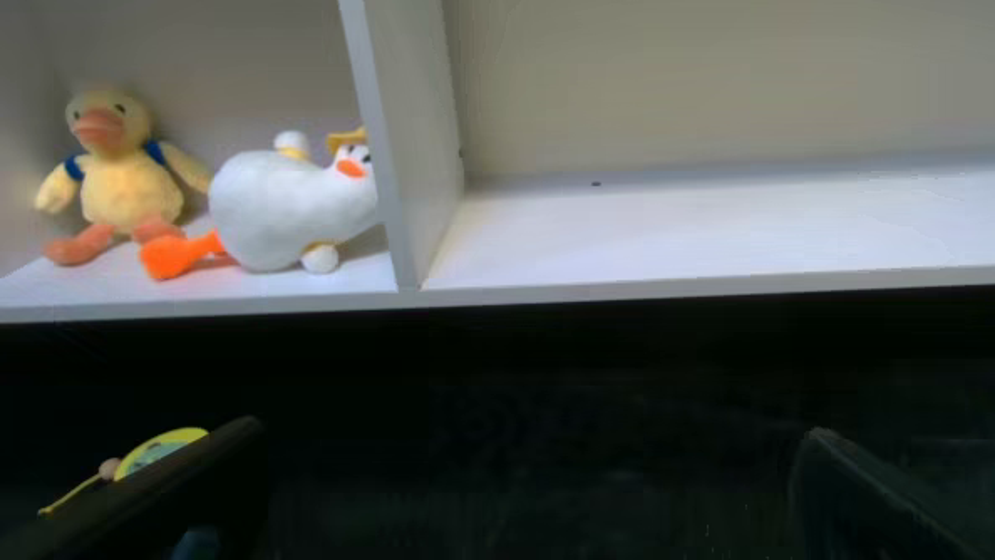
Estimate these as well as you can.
fingers to the divider @ (394, 124) how far
9.3 in

fingers to the yellow duck @ (109, 168) how far
17.7 in

